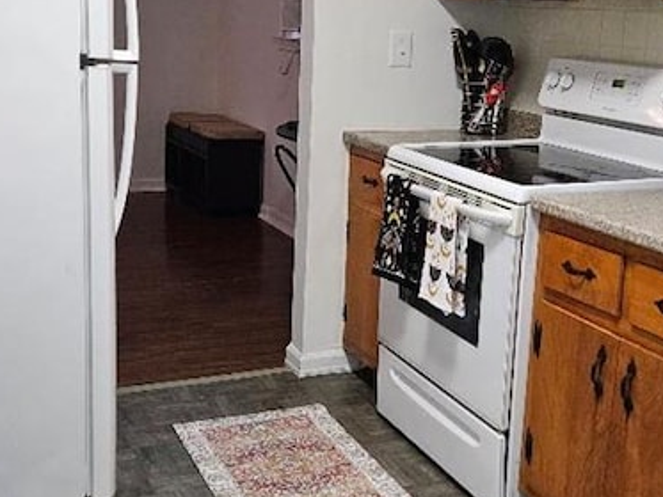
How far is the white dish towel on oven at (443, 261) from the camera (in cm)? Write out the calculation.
Opposite edges: (446, 194), (440, 312)
True span ≈ 32.7 cm
Span in the image = √((446 − 440)² + (312 − 194)²) = 118 px
Focal length ≈ 990 px
Depth = focal length × true span / span in the image = 990 × 32.7 / 118 = 274.3 cm
